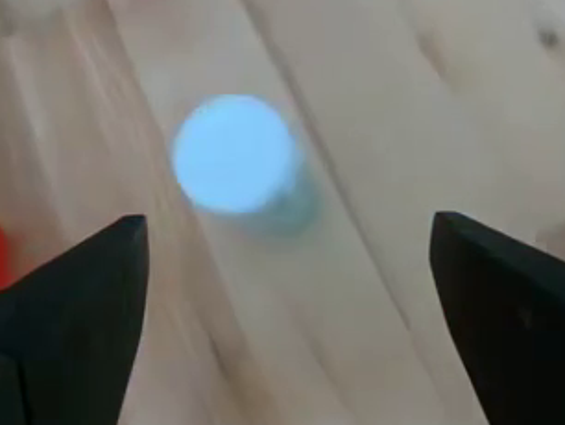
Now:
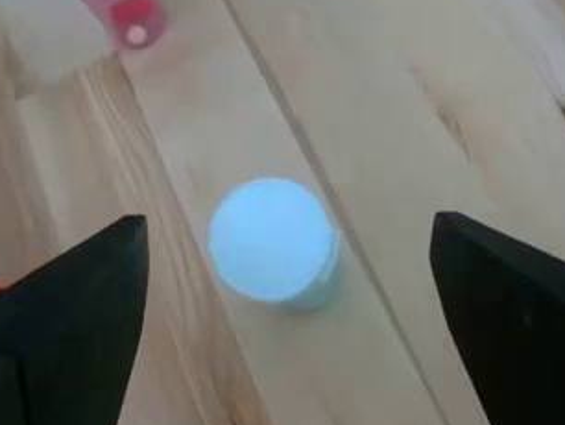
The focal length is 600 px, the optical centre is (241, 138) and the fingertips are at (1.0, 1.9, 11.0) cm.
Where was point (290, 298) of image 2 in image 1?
[265, 223]
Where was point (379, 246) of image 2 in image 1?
[351, 171]
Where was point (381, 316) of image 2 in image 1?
[354, 239]
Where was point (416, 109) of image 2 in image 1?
[396, 41]
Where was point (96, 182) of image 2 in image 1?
[81, 118]
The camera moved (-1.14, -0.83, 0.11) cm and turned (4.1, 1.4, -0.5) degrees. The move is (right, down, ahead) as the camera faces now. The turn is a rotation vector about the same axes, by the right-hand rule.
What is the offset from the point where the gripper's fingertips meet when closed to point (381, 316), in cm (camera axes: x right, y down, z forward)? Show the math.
Same point in image 1: (354, 239)
Lens distortion: small
With the camera's turn undone = (354, 239) rotated by (-4.1, -1.4, 0.5) degrees = (339, 284)
Shift in x = 339 − 381 = -42 px
Pixels from centre = 339 − 241 = 98 px
Depth = (focal length × move right − pixels from centre × move ahead) / shift = (600 × (-1.14) − 98 × 0.11) / (-42) = (-684 − 10.78) / (-42) = -694.78 / (-42) = 16.5 cm
Right of the camera = (x − centre x) × depth / focal length = (381 − 241) × 16.5 / 600 = 3.9 cm
Down from the camera = (y − centre y) × depth / focal length = (316 − 138) × 16.5 / 600 = 4.9 cm
Offset = (right, down, depth) − fingertips = (3.9, 4.9, 16.5) − (1.0, 1.9, 11.0) = (2.9, 3.0, 5.5) cm
Is that point where the fingertips would close? no
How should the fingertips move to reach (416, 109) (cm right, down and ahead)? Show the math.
Same point in image 1: (396, 41)
Lens distortion: small
With the camera's turn undone = (396, 41) rotated by (-4.1, -1.4, 0.5) degrees = (380, 86)
Shift in x = 380 − 416 = -36 px
Pixels from centre = 380 − 241 = 139 px
Depth = (focal length × move right − pixels from centre × move ahead) / shift = (600 × (-1.14) − 139 × 0.11) / (-36) = (-684 − 15.29) / (-36) = -699.29 / (-36) = 19.4 cm
Right of the camera = (x − centre x) × depth / focal length = (416 − 241) × 19.4 / 600 = 5.7 cm
Down from the camera = (y − centre y) × depth / focal length = (109 − 138) × 19.4 / 600 = -0.9 cm
Offset = (right, down, depth) − fingertips = (5.7, -0.9, 19.4) − (1.0, 1.9, 11.0) = (4.7, -2.8, 8.4) cm
Is that point where the fingertips would close? no
